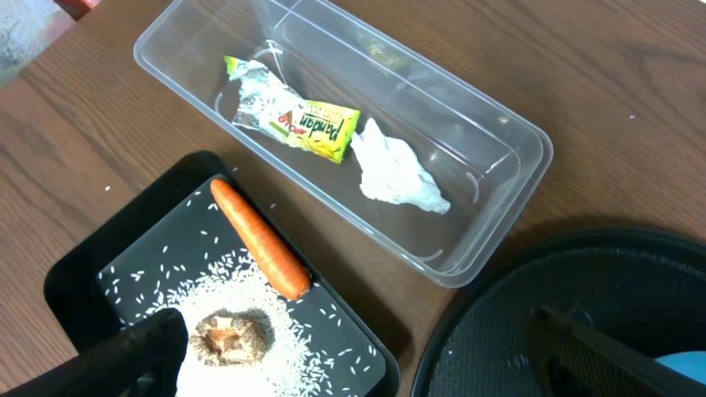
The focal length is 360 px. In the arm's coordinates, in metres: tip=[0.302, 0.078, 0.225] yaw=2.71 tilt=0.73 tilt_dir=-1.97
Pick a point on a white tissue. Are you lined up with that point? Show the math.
White tissue: at (398, 182)
Spot straight below the gripper: (360, 306)
Offset right in the image ≈ 0.035 m
Offset up in the image ≈ 0.106 m
Image right, in the arm's axes = (cos(yaw), sin(yaw)) = (cos(2.71), sin(2.71)) = (-0.908, 0.418)
Image up, in the arm's axes = (-sin(yaw), cos(yaw)) = (-0.418, -0.908)
Move = offset right × image right + offset up × image up = 0.035 × (-0.908, 0.418) + 0.106 × (-0.418, -0.908) = (-0.076, -0.082) m
Goal = tip + move = (0.302, 0.078) + (-0.076, -0.082) = (0.226, -0.004) m
Distance to move = √((-0.076)² + (-0.082)²) = 0.112 m
Lined up (within 0.02 m)? 0.112 ≥ 0.02, so no
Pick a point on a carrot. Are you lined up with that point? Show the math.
Carrot: at (282, 269)
Spot straight below the gripper: (360, 306)
Offset right in the image ≈ -0.067 m
Offset up in the image ≈ 0.031 m
Image right, in the arm's axes = (cos(yaw), sin(yaw)) = (cos(2.71), sin(2.71)) = (-0.908, 0.418)
Image up, in the arm's axes = (-sin(yaw), cos(yaw)) = (-0.418, -0.908)
Move = offset right × image right + offset up × image up = -0.067 × (-0.908, 0.418) + 0.031 × (-0.418, -0.908) = (0.048, -0.056) m
Goal = tip + move = (0.302, 0.078) + (0.048, -0.056) = (0.350, 0.022) m
Distance to move = √(0.048² + (-0.056)²) = 0.074 m
Lined up (within 0.02 m)? 0.074 ≥ 0.02, so no
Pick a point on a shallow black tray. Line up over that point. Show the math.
Shallow black tray: at (82, 309)
Spot straight below the gripper: (360, 306)
Offset right in the image ≈ -0.254 m
Offset up in the image ≈ -0.006 m
Image right, in the arm's axes = (cos(yaw), sin(yaw)) = (cos(2.71), sin(2.71)) = (-0.908, 0.418)
Image up, in the arm's axes = (-sin(yaw), cos(yaw)) = (-0.418, -0.908)
Move = offset right × image right + offset up × image up = -0.254 × (-0.908, 0.418) + (-0.006) × (-0.418, -0.908) = (0.233, -0.101) m
Goal = tip + move = (0.302, 0.078) + (0.233, -0.101) = (0.535, -0.023) m
Distance to move = √(0.233² + (-0.101)²) = 0.254 m
Lined up before moving (within 0.02 m)? 0.254 ≥ 0.02, so no
